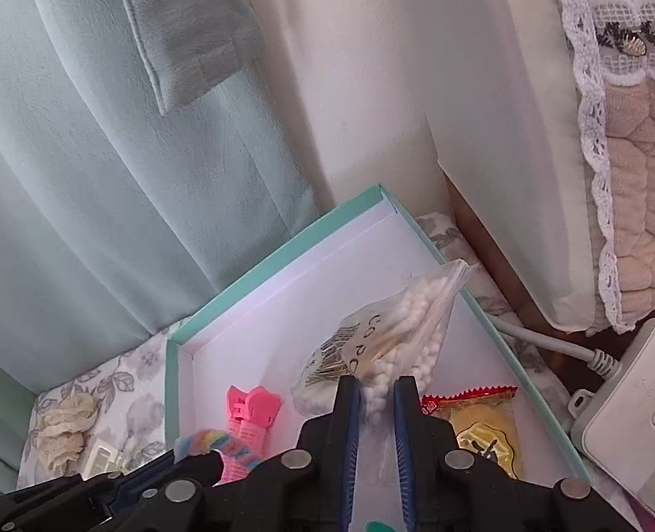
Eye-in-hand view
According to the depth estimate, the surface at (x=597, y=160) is 11.8 cm from the camera.
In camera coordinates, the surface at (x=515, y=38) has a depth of 10.6 cm.
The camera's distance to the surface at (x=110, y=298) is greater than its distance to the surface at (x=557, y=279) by 19.4 cm.
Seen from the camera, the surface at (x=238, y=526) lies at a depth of 5.6 cm.
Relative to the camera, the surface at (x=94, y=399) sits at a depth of 37.9 cm.
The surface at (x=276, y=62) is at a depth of 27.0 cm.
